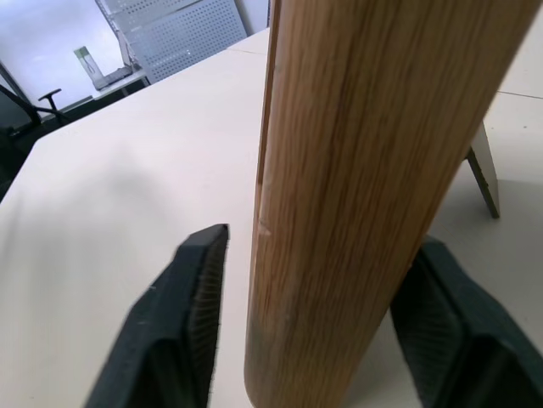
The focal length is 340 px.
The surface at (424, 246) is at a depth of 8 cm.
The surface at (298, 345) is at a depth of 8 cm.
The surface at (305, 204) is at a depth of 6 cm.
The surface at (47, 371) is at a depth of 16 cm.
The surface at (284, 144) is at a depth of 6 cm.
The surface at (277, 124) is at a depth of 6 cm.
